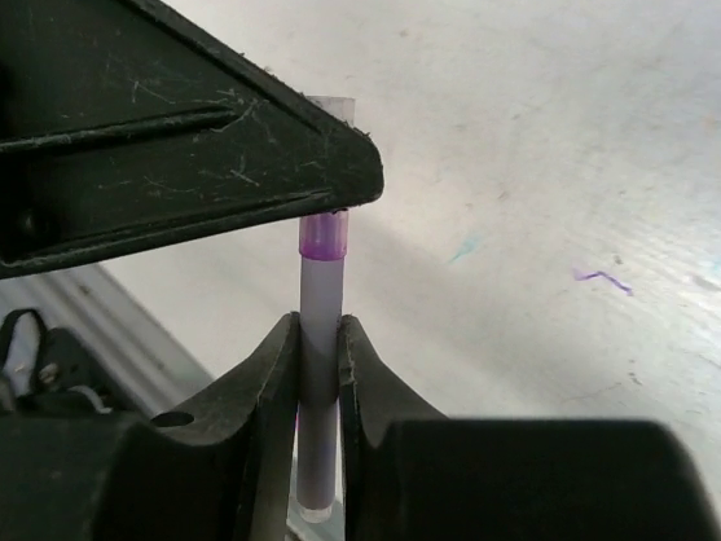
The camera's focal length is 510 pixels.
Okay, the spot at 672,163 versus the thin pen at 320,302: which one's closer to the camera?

the thin pen at 320,302

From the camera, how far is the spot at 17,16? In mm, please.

92 mm

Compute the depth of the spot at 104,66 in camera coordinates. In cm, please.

9.7 cm

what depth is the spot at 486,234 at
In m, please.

0.283 m

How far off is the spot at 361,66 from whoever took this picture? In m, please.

0.330 m

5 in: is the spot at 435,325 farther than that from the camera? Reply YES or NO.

YES

